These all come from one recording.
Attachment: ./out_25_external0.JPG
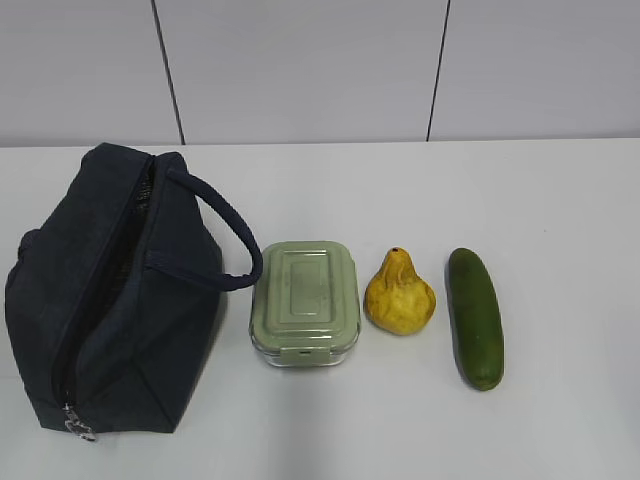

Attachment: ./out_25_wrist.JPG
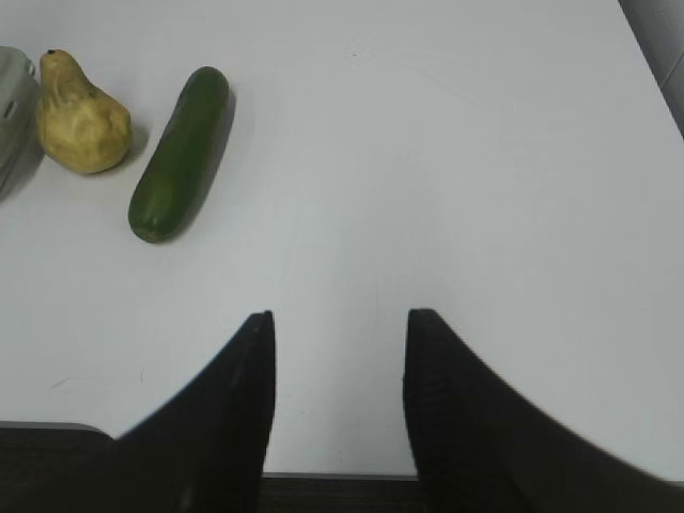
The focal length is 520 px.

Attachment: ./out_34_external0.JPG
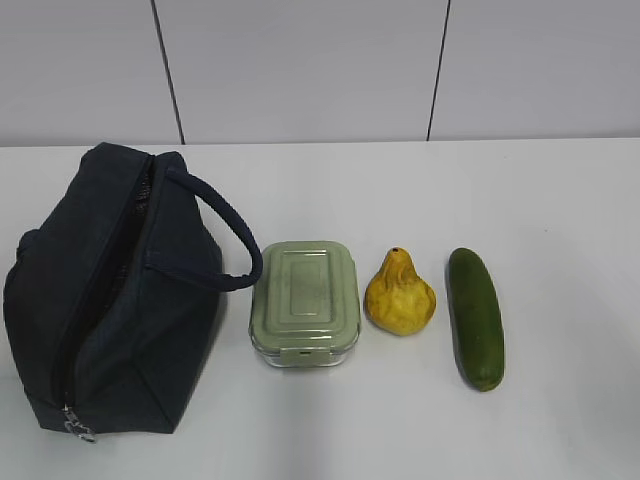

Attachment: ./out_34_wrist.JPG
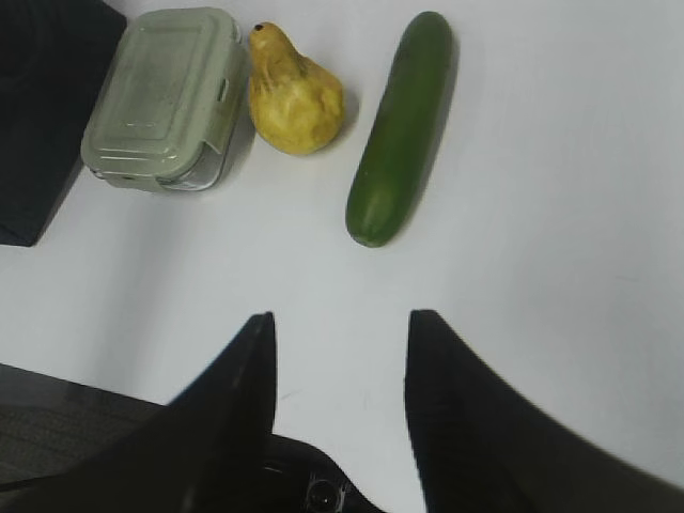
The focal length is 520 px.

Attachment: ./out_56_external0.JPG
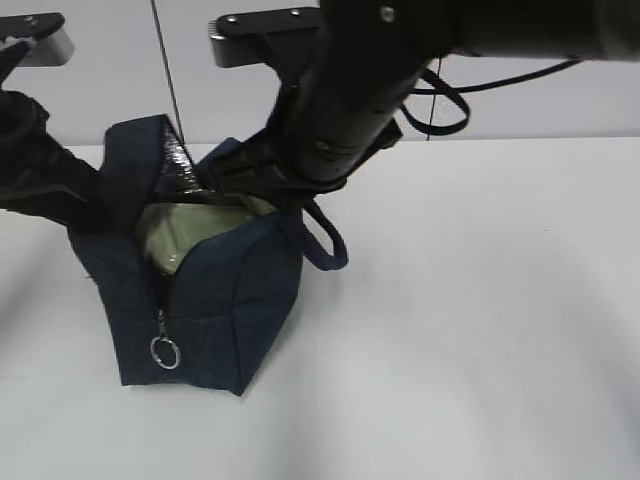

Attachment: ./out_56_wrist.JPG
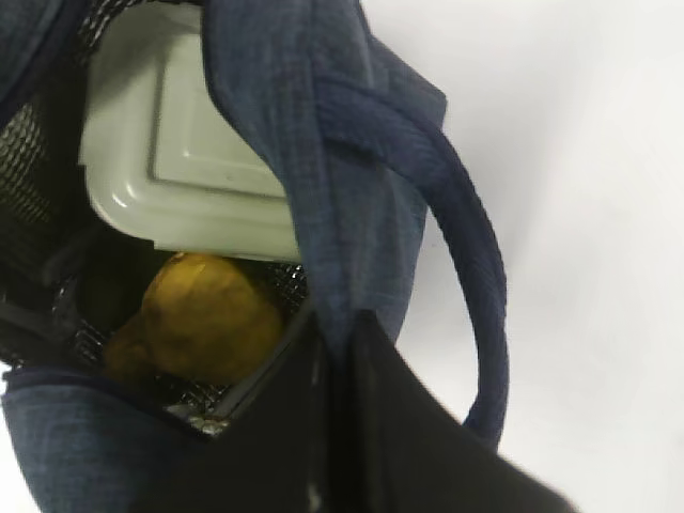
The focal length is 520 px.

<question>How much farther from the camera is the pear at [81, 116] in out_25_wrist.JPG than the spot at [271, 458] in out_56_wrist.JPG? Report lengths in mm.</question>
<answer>324 mm</answer>
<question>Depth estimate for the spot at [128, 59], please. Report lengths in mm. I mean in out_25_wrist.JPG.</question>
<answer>approx. 518 mm</answer>
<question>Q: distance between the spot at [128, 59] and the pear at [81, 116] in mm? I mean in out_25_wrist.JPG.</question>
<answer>approx. 154 mm</answer>
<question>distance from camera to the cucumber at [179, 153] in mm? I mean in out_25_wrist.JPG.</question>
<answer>approx. 395 mm</answer>
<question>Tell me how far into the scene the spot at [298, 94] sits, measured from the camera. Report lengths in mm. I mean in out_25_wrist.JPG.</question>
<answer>approx. 491 mm</answer>
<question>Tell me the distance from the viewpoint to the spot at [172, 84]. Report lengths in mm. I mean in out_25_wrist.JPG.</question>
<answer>approx. 497 mm</answer>
